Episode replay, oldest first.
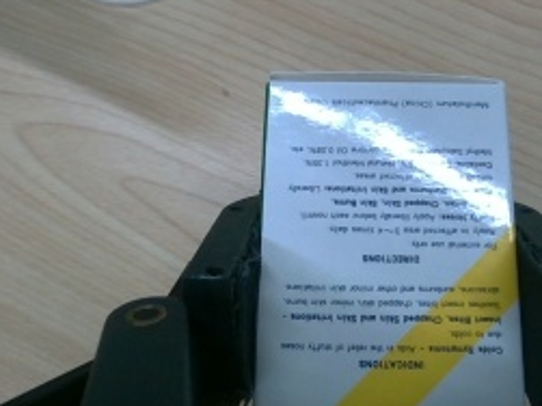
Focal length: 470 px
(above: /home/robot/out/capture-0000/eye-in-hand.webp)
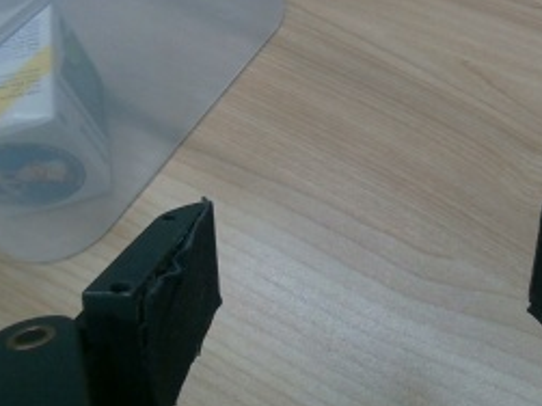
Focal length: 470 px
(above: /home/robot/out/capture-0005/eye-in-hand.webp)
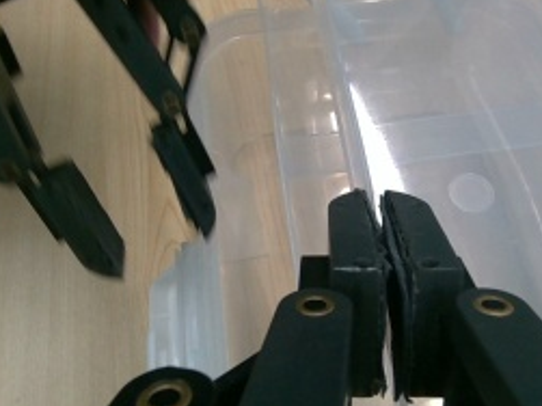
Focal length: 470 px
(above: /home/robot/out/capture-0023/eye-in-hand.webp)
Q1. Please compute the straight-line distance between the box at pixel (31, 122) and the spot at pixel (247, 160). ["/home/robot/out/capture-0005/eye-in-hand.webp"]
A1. 81 mm.

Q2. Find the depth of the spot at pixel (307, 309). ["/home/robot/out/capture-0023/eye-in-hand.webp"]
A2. 72 mm.

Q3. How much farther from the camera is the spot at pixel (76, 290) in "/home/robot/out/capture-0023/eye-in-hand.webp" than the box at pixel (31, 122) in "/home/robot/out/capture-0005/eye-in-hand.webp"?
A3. 159 mm.

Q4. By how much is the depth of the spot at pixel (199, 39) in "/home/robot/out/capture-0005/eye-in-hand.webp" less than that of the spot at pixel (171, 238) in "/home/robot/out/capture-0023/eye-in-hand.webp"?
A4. 125 mm.

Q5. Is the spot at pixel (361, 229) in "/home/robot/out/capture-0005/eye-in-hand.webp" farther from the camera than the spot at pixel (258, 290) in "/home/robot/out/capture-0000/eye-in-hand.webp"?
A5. Yes.

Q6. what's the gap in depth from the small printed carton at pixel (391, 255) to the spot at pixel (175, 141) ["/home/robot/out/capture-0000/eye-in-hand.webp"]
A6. 70 mm.

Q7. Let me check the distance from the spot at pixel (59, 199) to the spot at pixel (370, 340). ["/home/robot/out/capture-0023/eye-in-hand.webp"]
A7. 115 mm.

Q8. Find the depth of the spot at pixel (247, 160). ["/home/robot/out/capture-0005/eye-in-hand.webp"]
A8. 198 mm.

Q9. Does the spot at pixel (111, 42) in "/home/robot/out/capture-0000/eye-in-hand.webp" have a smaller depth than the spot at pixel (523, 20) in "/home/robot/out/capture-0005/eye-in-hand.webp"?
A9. Yes.

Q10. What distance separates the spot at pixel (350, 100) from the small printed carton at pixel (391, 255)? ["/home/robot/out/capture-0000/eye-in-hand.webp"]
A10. 31 mm.

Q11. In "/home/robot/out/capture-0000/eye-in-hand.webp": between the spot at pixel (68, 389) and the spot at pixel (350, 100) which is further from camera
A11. The spot at pixel (350, 100).

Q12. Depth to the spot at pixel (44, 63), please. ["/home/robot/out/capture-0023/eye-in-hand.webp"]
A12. 394 mm.

